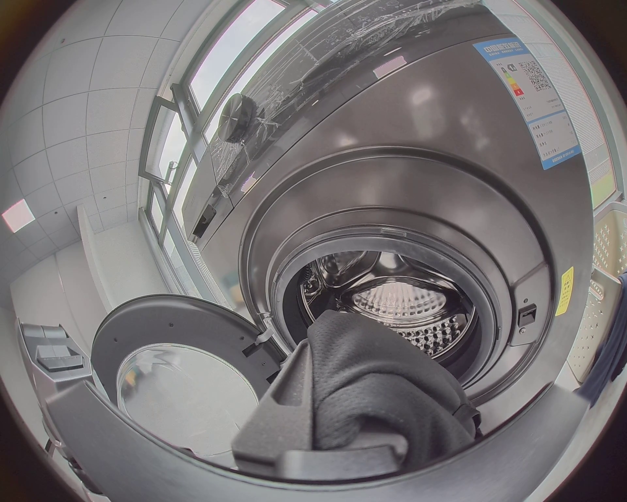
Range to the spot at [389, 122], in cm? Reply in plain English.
Looking through the camera, the spot at [389, 122] is about 10.2 cm away.
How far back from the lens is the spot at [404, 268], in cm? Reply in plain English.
The range from the camera to the spot at [404, 268] is 42.5 cm.
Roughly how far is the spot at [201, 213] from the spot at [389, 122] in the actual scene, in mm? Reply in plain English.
The real-world distance between the spot at [201, 213] and the spot at [389, 122] is approximately 295 mm.
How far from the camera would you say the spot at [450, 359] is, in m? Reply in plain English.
The spot at [450, 359] is at a depth of 0.201 m.
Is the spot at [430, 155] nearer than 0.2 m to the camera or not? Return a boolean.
True
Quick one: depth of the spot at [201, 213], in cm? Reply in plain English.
From where the picture was taken, the spot at [201, 213] is about 25.6 cm away.
